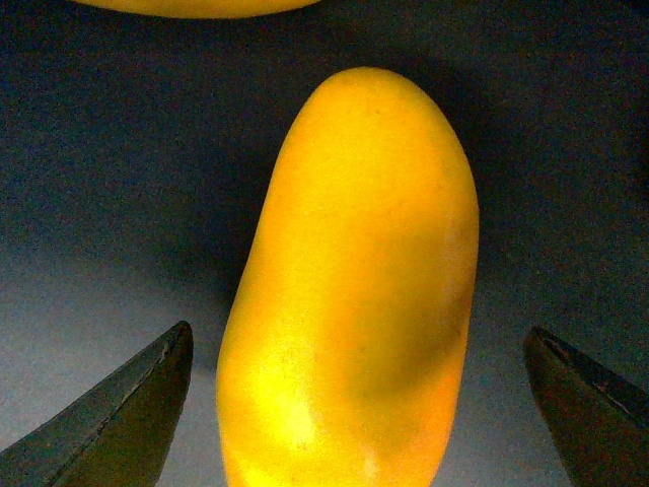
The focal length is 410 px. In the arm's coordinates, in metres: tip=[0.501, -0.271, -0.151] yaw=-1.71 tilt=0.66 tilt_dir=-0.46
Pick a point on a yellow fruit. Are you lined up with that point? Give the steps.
Yellow fruit: at (341, 359)
Spot straight below the gripper: (356, 338)
Offset right in the image ≈ -0.011 m
Offset up in the image ≈ -0.001 m
Image right, in the arm's axes = (cos(yaw), sin(yaw)) = (cos(-1.71), sin(-1.71)) = (-0.139, -0.990)
Image up, in the arm's axes = (-sin(yaw), cos(yaw)) = (0.990, -0.139)
Move = offset right * image right + offset up * image up = -0.011 * (-0.139, -0.990) + (-0.001) * (0.990, -0.139) = (0.001, 0.011) m
Goal = tip + move = (0.501, -0.271) + (0.001, 0.011) = (0.502, -0.260) m
Distance to move = sqrt(0.001^2 + 0.011^2) = 0.011 m
Lined up (within 0.02 m)? 0.011 < 0.02, so yes
